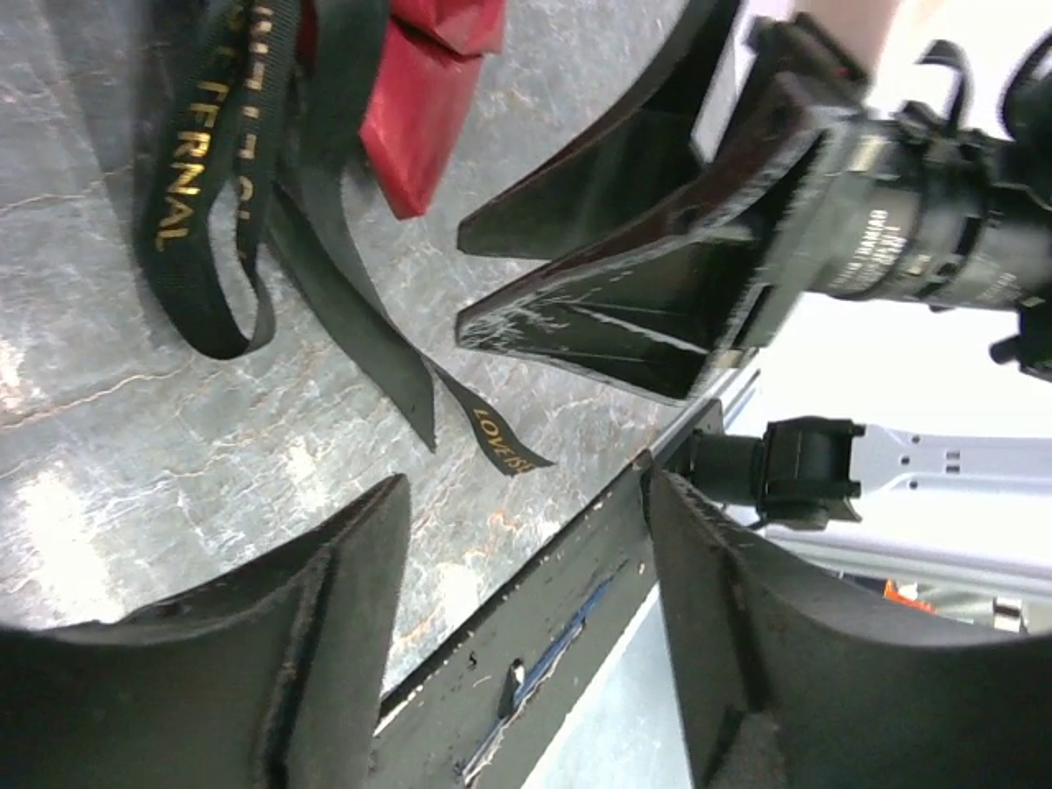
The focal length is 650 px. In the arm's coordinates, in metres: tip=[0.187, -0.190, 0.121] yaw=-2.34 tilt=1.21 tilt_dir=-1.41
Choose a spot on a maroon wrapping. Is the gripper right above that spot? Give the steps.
Maroon wrapping: at (424, 83)
Going straight down, the gripper lands at: (234, 450)
Error right in the picture ~ 0.037 m
Error up in the picture ~ 0.120 m
Picture right, in the arm's axes = (cos(yaw), sin(yaw)) = (cos(-2.34), sin(-2.34)) = (-0.696, -0.718)
Picture up, in the arm's axes = (-sin(yaw), cos(yaw)) = (0.718, -0.696)
Move = error right * picture right + error up * picture up = 0.037 * (-0.696, -0.718) + 0.120 * (0.718, -0.696) = (0.060, -0.110) m
New position = tip + move = (0.187, -0.190) + (0.060, -0.110) = (0.247, -0.300) m
Distance to move = sqrt(0.060**2 + (-0.110)**2) = 0.125 m
Lined up (within 0.02 m)? 0.125 >= 0.02, so no
